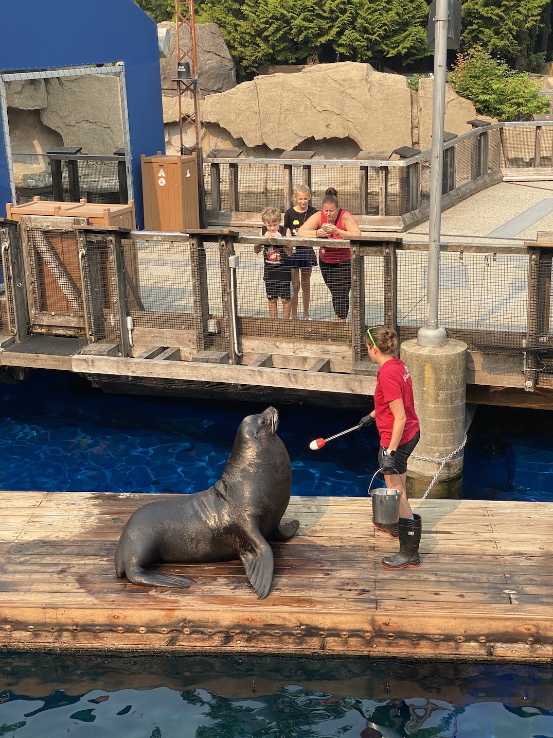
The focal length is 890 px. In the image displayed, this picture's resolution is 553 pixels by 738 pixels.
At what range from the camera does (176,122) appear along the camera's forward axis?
27047 millimetres

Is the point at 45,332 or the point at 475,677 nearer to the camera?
the point at 475,677

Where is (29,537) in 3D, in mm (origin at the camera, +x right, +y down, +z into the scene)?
(-1946, 1330, 6984)

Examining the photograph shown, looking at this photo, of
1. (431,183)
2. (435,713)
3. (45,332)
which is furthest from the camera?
(45,332)

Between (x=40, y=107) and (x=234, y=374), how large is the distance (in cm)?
1986

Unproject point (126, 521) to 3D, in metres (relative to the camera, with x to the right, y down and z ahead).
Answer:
(-1.20, 1.22, 7.10)

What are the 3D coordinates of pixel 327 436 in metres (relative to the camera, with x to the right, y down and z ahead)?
(0.59, 0.79, 10.33)

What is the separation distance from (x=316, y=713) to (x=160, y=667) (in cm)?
116

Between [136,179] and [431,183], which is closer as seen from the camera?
[431,183]

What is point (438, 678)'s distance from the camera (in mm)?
5914

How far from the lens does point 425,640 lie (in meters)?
5.90

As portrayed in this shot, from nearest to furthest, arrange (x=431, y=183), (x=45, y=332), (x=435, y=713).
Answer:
(x=435, y=713) → (x=431, y=183) → (x=45, y=332)

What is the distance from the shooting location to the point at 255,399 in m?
10.2

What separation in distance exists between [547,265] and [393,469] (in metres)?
2.70

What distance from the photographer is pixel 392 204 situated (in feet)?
50.5

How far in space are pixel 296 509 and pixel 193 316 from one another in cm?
294

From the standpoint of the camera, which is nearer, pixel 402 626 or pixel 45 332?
pixel 402 626

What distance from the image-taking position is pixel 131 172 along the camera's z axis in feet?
50.2

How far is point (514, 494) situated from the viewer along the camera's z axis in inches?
353

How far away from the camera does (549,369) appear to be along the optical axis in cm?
826

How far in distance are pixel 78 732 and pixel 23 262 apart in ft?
18.5

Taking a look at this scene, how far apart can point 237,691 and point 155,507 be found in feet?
4.60

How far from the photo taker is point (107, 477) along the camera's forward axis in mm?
9602
